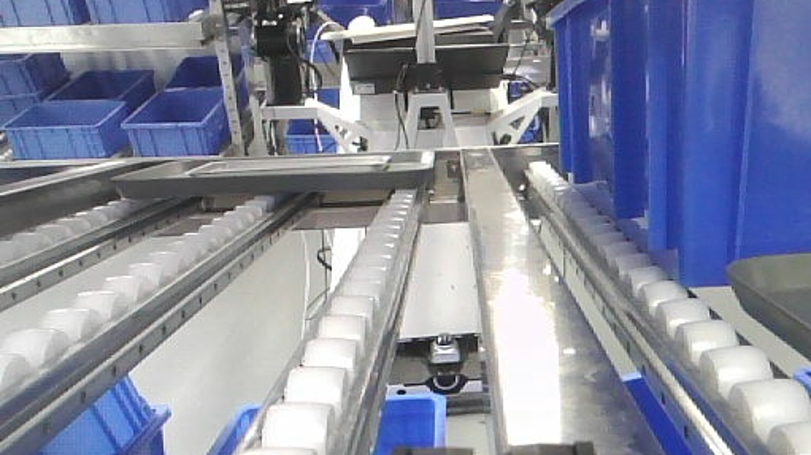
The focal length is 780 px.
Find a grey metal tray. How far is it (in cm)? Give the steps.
Pixel: (386, 168)
Endpoints: (113, 180), (432, 169)
Size in the image = sqrt((432 - 113)^2 + (180 - 169)^2) = 319 px
Actual size: about 35.6 cm
Depth = focal length * actual size / size in the image = 780 * 35.6 / 319 = 87.0 cm
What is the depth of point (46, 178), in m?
0.91
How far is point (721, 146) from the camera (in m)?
0.38
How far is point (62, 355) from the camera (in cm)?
37.9
